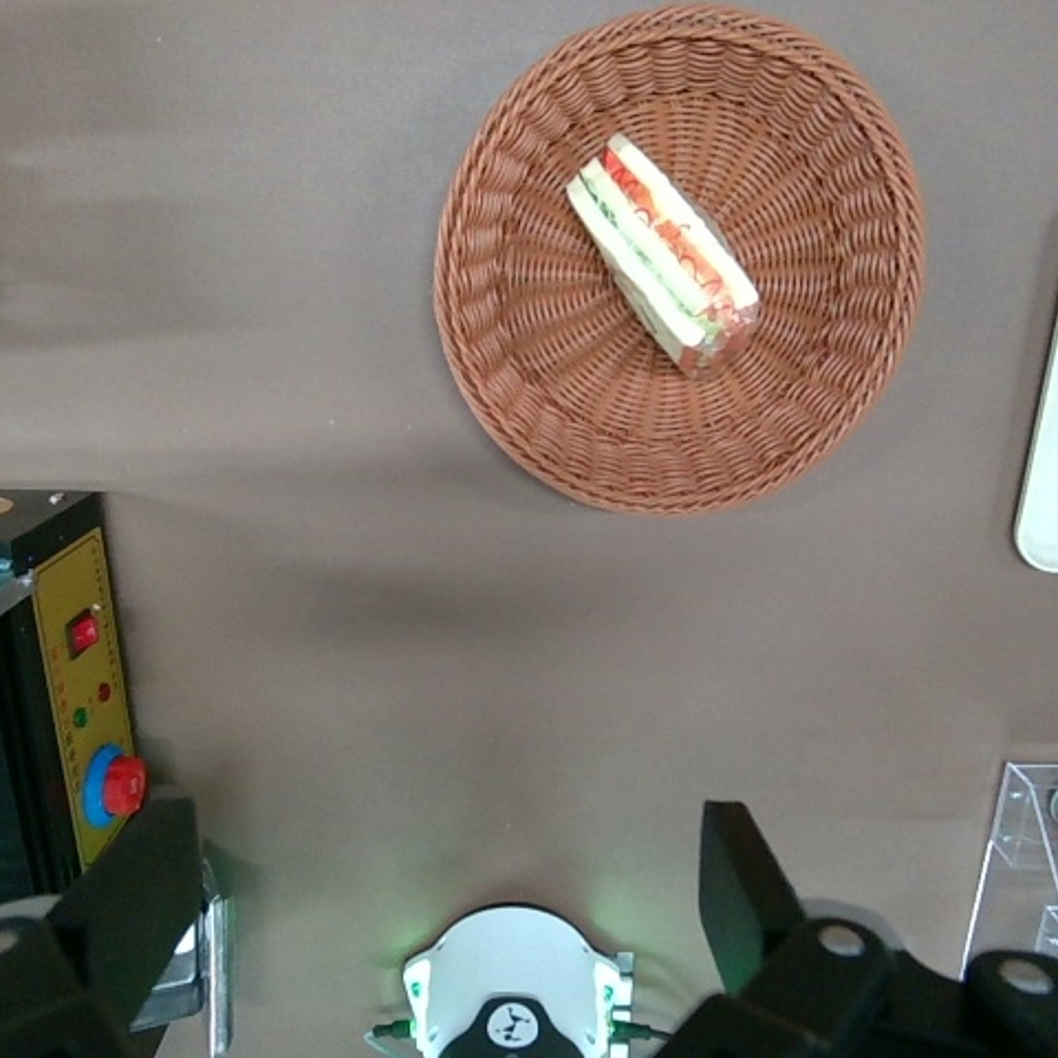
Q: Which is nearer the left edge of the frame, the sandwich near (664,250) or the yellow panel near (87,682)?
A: The yellow panel
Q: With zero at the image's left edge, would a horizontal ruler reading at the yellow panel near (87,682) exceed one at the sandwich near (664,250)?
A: No
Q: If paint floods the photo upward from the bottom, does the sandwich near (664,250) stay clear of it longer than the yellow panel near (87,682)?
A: Yes
